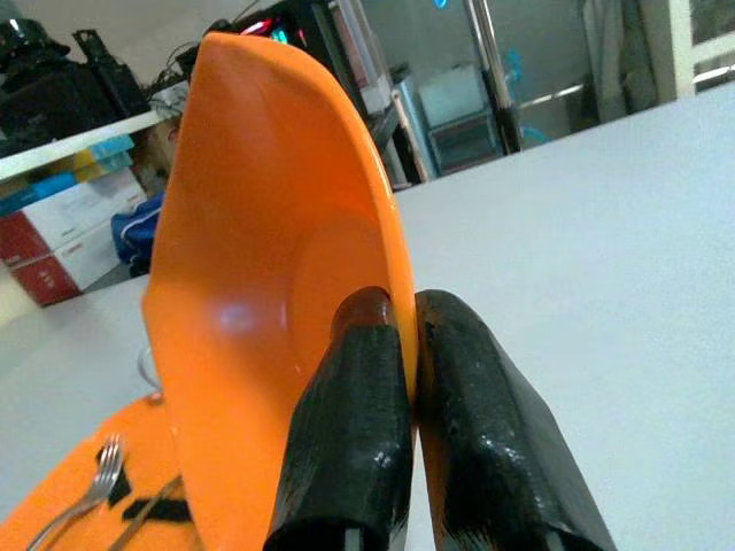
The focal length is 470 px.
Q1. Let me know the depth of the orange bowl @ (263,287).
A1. about 0.209 m

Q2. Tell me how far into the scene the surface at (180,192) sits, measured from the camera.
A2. about 0.204 m

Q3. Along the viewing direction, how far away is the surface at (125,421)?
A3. about 0.411 m

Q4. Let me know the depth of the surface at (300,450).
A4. about 0.060 m

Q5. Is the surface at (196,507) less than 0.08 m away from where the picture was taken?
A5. no

